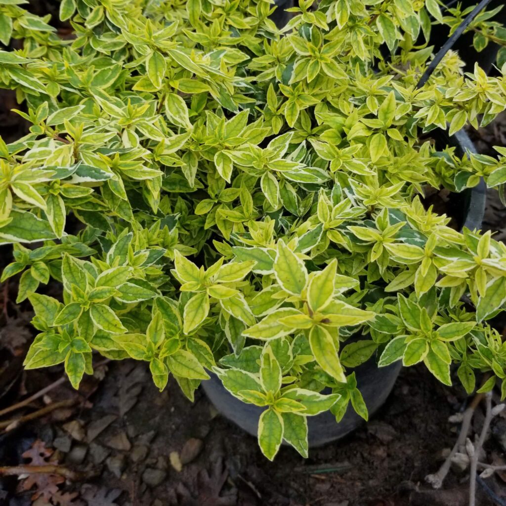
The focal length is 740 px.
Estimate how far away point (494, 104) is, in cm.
54.2
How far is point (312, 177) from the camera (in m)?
0.537
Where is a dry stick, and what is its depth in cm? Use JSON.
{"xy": [457, 445], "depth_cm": 67.0}
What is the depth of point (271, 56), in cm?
59.5
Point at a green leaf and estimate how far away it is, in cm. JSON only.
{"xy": [343, 315], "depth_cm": 43.8}
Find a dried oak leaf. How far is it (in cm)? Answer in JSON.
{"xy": [39, 479], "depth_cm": 73.1}
